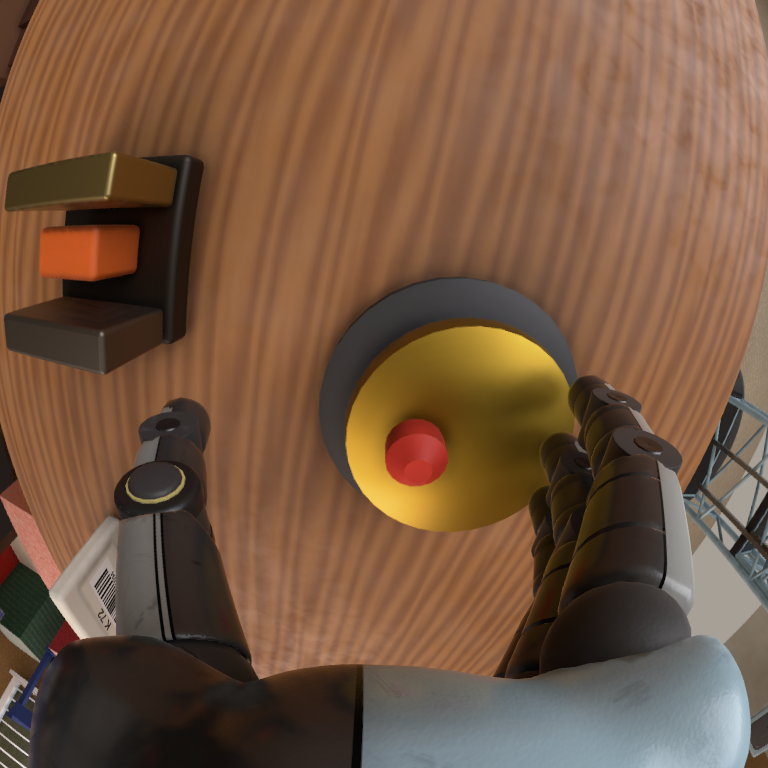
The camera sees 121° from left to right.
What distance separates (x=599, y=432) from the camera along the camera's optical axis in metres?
0.101

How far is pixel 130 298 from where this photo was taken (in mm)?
172

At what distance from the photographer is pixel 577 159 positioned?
16.4 cm

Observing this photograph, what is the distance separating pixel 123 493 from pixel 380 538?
0.688 ft

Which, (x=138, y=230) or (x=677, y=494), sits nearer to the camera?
(x=677, y=494)

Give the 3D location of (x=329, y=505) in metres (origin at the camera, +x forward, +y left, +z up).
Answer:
(0.248, 0.039, -0.087)

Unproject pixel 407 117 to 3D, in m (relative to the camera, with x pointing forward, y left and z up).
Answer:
(0.159, -0.013, 0.144)

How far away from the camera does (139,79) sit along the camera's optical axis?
13.8 cm

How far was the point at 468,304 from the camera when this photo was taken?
0.181 meters

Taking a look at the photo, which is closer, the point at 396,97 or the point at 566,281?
the point at 396,97

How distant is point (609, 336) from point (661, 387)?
0.070 meters

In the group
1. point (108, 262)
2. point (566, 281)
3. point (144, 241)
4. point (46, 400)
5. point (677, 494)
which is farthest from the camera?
point (46, 400)

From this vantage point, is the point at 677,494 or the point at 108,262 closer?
the point at 677,494

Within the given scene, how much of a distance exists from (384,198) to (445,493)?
16.0 cm

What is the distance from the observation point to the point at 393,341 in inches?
7.38

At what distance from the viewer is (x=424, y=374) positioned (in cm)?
16.2

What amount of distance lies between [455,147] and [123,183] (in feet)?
0.542

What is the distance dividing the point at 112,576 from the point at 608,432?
38.8 cm

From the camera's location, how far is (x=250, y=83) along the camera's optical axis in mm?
148

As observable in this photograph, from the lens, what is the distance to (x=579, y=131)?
157 mm

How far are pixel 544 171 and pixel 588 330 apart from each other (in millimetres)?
101

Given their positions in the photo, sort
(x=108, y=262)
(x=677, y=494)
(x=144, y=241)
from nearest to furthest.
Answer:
(x=677, y=494) < (x=108, y=262) < (x=144, y=241)

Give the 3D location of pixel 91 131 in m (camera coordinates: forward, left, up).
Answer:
(0.148, 0.202, 0.174)
